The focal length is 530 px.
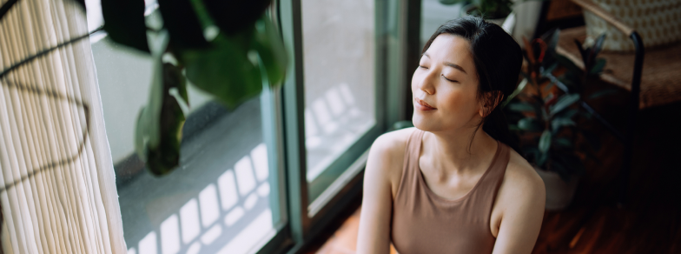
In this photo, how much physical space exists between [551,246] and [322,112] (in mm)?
1022

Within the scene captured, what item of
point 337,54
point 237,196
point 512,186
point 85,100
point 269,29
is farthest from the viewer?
point 337,54

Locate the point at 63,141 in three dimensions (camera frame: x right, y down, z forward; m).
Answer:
(-0.47, 0.02, 0.89)

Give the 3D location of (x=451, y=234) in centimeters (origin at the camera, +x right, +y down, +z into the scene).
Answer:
(25, 24, 117)

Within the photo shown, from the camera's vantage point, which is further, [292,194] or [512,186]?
[292,194]

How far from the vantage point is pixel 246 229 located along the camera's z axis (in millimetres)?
1824

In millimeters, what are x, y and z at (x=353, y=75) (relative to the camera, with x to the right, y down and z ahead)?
(55, -228, 2314)

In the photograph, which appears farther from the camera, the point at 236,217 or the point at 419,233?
the point at 236,217

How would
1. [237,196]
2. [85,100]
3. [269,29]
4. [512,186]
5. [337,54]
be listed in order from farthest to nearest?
[337,54], [237,196], [512,186], [85,100], [269,29]

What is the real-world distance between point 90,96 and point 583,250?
1769 millimetres

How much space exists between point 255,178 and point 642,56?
1481mm

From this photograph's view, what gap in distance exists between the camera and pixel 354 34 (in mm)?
2221

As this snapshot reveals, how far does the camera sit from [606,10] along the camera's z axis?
99.7 inches

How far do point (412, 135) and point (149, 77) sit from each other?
64 cm

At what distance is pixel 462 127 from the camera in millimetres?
1088

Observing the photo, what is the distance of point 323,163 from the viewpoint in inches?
84.5

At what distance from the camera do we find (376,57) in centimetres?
242

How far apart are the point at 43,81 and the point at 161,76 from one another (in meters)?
0.40

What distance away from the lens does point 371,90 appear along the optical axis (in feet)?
8.14

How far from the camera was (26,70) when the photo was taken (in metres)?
0.79

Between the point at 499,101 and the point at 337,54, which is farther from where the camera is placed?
the point at 337,54

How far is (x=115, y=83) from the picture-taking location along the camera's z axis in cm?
117

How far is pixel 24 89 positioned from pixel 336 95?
1511 mm
